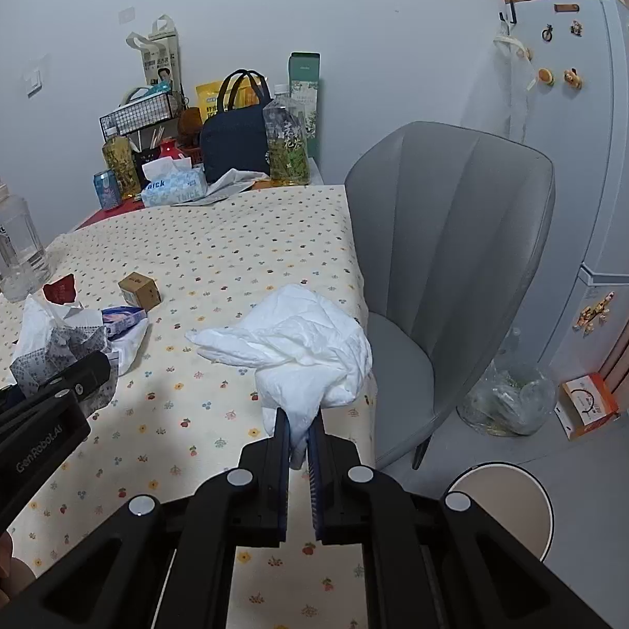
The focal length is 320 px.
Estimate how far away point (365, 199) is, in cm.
64.6
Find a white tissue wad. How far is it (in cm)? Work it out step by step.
Location: (309, 354)
Edges: (256, 389), (348, 314)
Apparent size = √((348 - 256)² + (389 - 314)²) = 119 px
Actual size ≈ 5.5 cm
Distance from the camera = focal length × actual size / apparent size = 320 × 5.5 / 119 = 14.8 cm
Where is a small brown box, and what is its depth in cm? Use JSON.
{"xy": [139, 289], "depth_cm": 31.5}
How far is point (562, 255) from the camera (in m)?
0.702
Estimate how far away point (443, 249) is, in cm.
55.8
